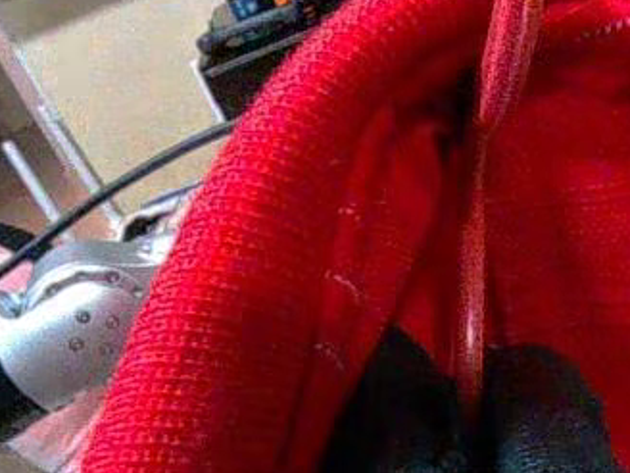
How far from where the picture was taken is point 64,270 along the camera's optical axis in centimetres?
31.4

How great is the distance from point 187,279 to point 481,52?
4.2 cm

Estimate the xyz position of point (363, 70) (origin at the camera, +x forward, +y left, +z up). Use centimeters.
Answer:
(7.3, -0.5, 1.5)

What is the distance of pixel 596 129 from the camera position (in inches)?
4.10

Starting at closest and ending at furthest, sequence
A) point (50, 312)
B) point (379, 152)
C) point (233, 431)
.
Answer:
point (233, 431) → point (379, 152) → point (50, 312)

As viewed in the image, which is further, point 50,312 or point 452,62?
point 50,312

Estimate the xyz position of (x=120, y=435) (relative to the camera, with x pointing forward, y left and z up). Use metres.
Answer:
(0.061, 0.015, -0.015)

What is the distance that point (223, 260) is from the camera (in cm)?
6.6

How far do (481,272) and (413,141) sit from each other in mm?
17

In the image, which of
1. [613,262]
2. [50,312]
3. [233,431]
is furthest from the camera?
[50,312]

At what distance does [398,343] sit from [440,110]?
2.5cm

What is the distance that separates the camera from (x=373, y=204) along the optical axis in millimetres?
85

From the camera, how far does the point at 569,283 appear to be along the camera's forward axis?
0.113 m

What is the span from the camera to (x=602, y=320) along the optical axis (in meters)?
0.115

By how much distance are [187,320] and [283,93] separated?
0.88 inches

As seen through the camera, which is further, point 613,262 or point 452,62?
point 613,262

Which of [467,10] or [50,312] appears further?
[50,312]

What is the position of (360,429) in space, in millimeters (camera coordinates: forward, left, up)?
(68, -4, -17)

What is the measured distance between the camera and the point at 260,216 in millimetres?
69

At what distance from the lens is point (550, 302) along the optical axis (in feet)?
0.370

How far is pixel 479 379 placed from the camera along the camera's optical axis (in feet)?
0.264
